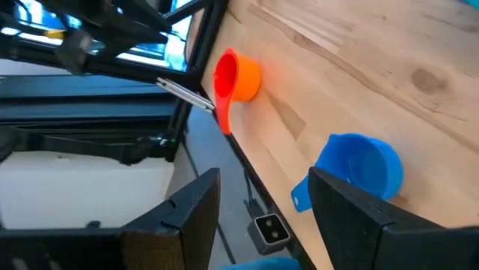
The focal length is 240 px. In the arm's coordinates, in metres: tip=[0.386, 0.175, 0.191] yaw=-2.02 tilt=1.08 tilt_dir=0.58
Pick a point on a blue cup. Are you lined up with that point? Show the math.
Blue cup: pixel (358, 157)
Where the gripper would land if it went straight down: (444, 170)
Error right in the image ≈ -0.071 m
Error up in the image ≈ 0.011 m
Image right, in the arm's axes = (cos(yaw), sin(yaw)) = (cos(-2.02), sin(-2.02)) = (-0.434, -0.901)
Image up, in the arm's axes = (-sin(yaw), cos(yaw)) = (0.901, -0.434)
Move = error right × image right + error up × image up = -0.071 × (-0.434, -0.901) + 0.011 × (0.901, -0.434) = (0.041, 0.059) m
Target = tip + move = (0.386, 0.175) + (0.041, 0.059) = (0.427, 0.234) m
Length of the move = √(0.041² + 0.059²) = 0.072 m
Lined up (within 0.02 m)? 0.072 ≥ 0.02, so no
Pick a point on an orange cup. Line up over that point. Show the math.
Orange cup: pixel (236, 77)
Where the gripper would land if it went straight down: (444, 170)
Error right in the image ≈ -0.243 m
Error up in the image ≈ 0.143 m
Image right, in the arm's axes = (cos(yaw), sin(yaw)) = (cos(-2.02), sin(-2.02)) = (-0.434, -0.901)
Image up, in the arm's axes = (-sin(yaw), cos(yaw)) = (0.901, -0.434)
Move = error right × image right + error up × image up = -0.243 × (-0.434, -0.901) + 0.143 × (0.901, -0.434) = (0.234, 0.157) m
Target = tip + move = (0.386, 0.175) + (0.234, 0.157) = (0.620, 0.332) m
Length of the move = √(0.234² + 0.157²) = 0.282 m
Lined up before moving (within 0.02 m)? 0.282 ≥ 0.02, so no
